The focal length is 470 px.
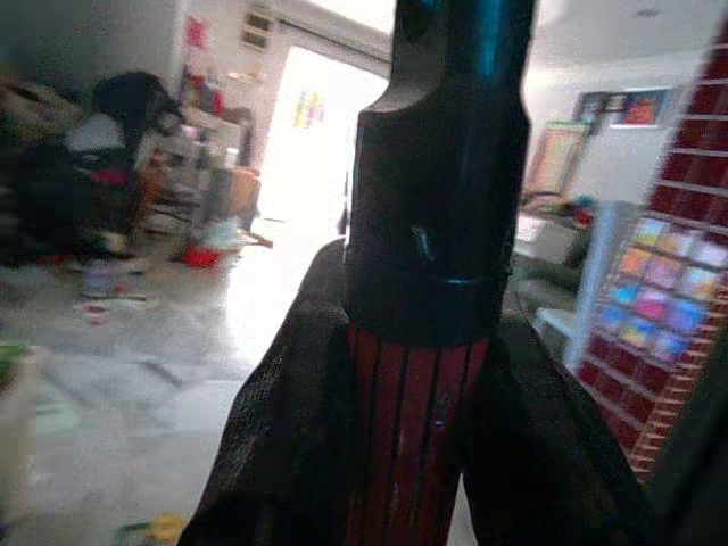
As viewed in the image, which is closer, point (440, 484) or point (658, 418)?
point (440, 484)

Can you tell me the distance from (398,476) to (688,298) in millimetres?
711

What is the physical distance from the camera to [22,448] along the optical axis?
0.927 metres

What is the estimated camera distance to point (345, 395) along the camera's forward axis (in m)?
0.061

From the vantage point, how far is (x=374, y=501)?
0.072 metres

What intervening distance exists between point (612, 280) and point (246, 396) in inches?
31.20

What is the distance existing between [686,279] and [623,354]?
0.461ft

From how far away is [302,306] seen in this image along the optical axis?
0.072 metres

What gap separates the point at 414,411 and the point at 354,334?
1.4 cm

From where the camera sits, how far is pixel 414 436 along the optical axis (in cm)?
6.7

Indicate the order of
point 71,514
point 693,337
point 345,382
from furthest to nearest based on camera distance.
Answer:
point 71,514 > point 693,337 > point 345,382

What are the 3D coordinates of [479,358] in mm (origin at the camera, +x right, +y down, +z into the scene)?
(16, 12, 66)

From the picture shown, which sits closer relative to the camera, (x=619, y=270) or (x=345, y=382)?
(x=345, y=382)

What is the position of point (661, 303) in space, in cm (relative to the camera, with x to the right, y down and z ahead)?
(42.3, 4.5, 66.4)

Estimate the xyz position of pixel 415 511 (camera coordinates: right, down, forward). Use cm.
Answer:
(0.8, 3.8, 7.3)

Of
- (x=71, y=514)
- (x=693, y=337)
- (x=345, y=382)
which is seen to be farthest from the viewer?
(x=71, y=514)

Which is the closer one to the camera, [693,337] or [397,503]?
[397,503]

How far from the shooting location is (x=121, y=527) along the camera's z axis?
0.998 metres

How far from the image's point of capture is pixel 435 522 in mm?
76

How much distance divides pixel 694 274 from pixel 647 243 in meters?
0.082

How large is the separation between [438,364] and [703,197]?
0.732m

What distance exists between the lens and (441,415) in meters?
0.066

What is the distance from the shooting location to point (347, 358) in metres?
0.065
